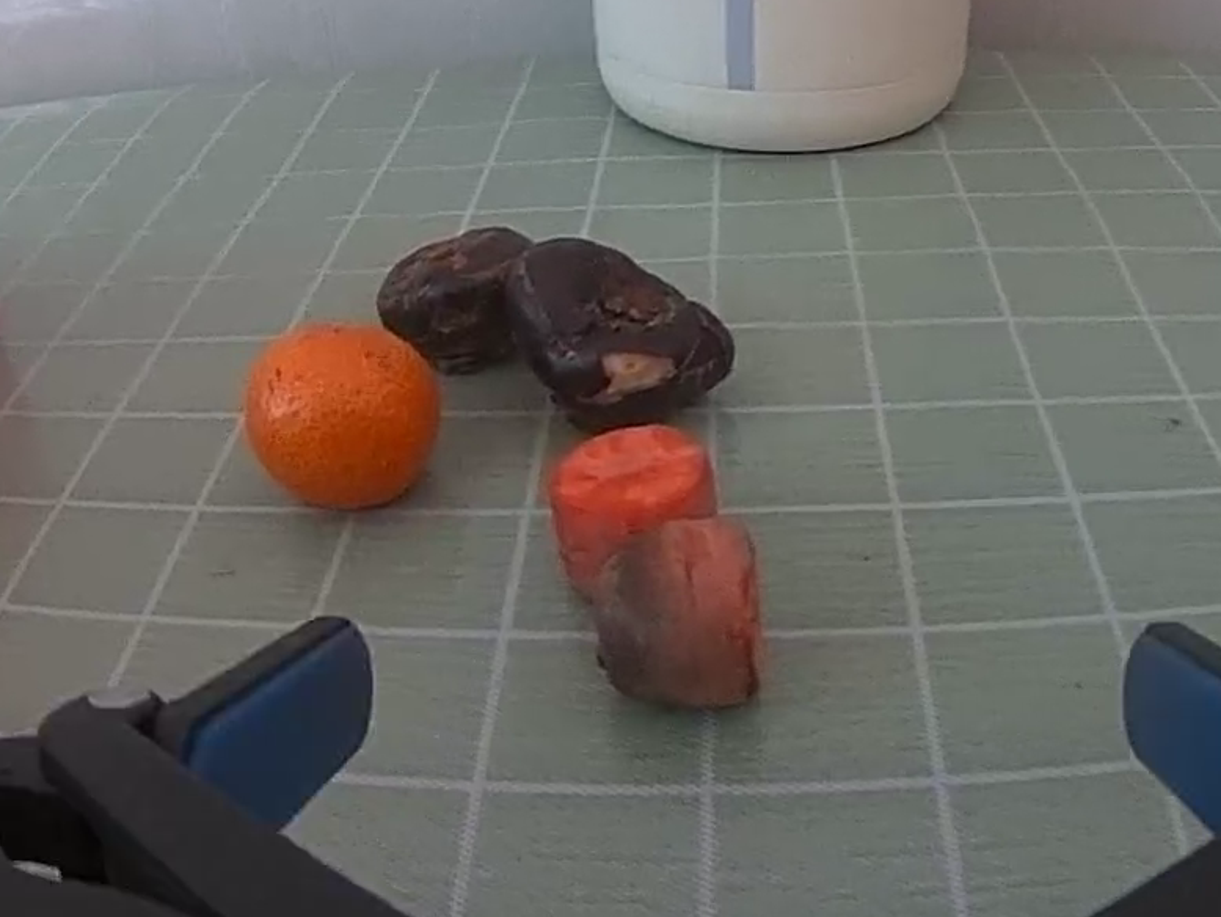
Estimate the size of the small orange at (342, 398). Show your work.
Real size ≈ 3.5 cm
Opposite edges: (342, 324), (342, 507)
Size in pixels = 507 - 324 = 183 px
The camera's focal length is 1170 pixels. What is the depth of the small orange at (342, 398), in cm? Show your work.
Distance = focal length · real size / size in pixels = 1170 · 3.5 / 183 = 22.4 cm
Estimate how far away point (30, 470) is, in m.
0.234
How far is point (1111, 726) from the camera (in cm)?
17.9
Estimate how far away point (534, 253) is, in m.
0.245
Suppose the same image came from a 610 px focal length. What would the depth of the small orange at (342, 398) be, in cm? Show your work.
Distance = focal length · real size / size in pixels = 610 · 3.5 / 183 = 11.7 cm
